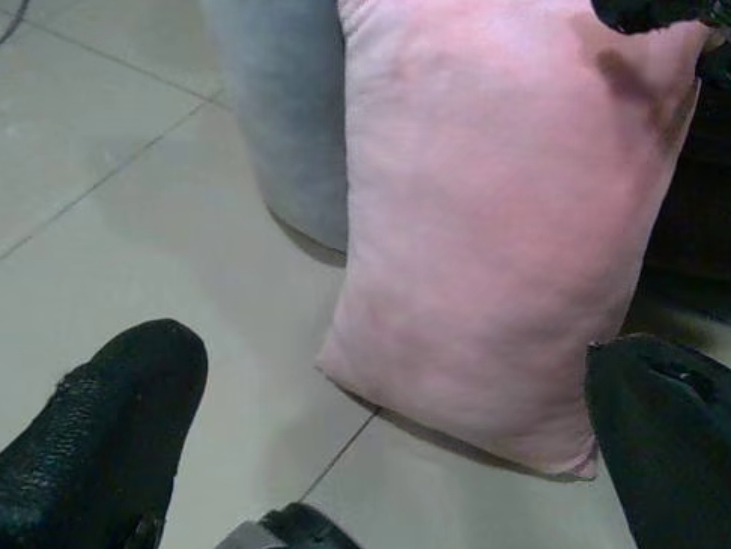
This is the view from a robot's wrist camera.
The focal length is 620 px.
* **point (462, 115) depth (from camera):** 412 mm.
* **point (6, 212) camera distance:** 871 mm.
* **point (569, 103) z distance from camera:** 375 mm.
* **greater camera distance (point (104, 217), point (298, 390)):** Point (104, 217).
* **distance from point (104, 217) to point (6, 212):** 164 mm.
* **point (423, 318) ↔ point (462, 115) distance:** 157 mm.
